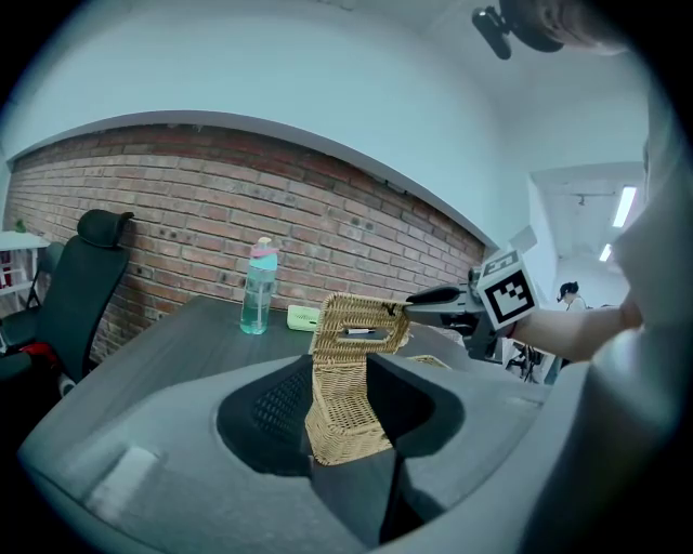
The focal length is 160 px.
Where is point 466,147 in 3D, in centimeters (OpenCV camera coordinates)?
(75.2, -77.4, 71.0)

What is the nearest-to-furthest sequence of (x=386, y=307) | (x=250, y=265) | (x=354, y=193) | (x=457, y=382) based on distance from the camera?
(x=457, y=382), (x=386, y=307), (x=250, y=265), (x=354, y=193)

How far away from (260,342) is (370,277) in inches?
21.26

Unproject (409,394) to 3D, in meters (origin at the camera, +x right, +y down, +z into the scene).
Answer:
(0.034, 0.063, 0.070)

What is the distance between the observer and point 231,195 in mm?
523

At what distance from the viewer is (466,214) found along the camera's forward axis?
0.760 metres

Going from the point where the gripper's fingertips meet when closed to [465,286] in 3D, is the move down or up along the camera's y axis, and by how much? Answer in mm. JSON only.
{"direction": "up", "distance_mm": 32}

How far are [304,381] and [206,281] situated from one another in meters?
0.683

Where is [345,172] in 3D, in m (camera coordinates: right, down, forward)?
(0.011, -0.445, 0.651)

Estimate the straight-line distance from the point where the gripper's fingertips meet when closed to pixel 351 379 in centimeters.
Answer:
21.7

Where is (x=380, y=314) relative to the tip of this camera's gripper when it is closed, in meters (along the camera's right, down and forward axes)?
(0.050, 0.011, 0.138)

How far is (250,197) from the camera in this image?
1.803 feet

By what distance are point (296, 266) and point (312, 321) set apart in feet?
0.776

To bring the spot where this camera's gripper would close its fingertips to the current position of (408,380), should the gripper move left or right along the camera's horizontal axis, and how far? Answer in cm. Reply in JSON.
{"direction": "right", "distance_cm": 2.7}

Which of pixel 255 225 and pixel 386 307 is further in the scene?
pixel 255 225

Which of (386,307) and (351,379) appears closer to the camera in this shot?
(386,307)

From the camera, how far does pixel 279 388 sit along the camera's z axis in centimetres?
7.0

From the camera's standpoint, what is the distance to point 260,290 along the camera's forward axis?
41.9 cm

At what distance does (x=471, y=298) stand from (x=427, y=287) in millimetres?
773

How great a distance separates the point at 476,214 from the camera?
2.615ft

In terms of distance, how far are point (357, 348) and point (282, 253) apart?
0.497m

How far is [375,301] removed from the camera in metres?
0.237

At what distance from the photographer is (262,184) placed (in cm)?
55.6

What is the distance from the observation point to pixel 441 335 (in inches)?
31.05

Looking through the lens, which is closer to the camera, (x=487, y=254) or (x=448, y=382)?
(x=448, y=382)

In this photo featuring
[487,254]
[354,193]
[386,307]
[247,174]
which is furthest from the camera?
[487,254]

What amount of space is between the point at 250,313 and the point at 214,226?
38.8 cm
